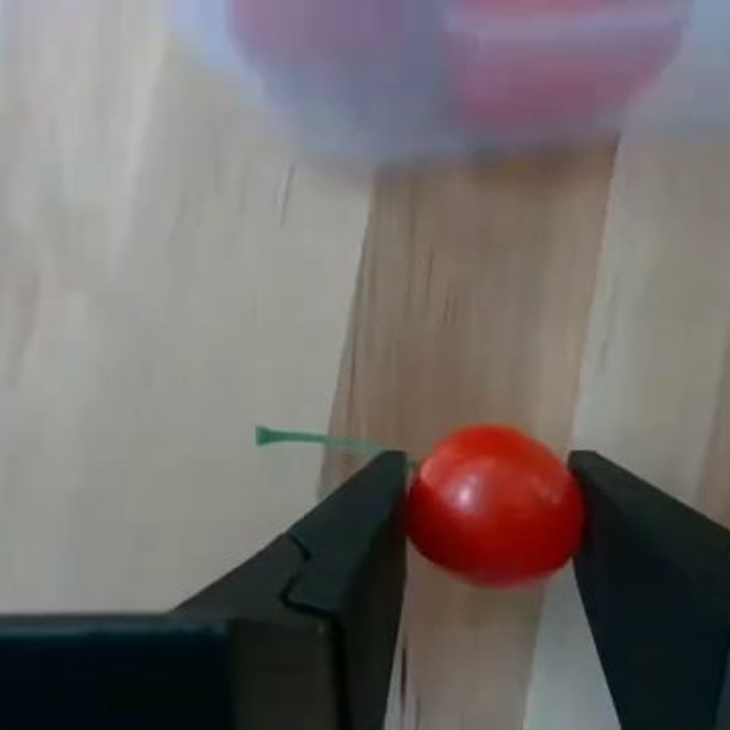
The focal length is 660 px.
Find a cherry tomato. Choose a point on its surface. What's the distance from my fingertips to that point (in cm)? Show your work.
Where the fingertips would meet: pixel (500, 486), depth ≈ 11.0 cm
Cherry tomato: pixel (495, 499), depth ≈ 9.0 cm
Forward = object depth − fingertip depth = 9.0 − 11.0 = -2.0 cm
Right of the fingertips ≈ -0.2 cm
Down from the fingertips ≈ -0.1 cm
Total distance = √(forward² + right² + down²) = √((-2.0)² + (-0.2)² + (-0.1)²) = 2.0 cm
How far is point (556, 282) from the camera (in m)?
0.120
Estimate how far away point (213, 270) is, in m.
0.119
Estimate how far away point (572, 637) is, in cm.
11.5
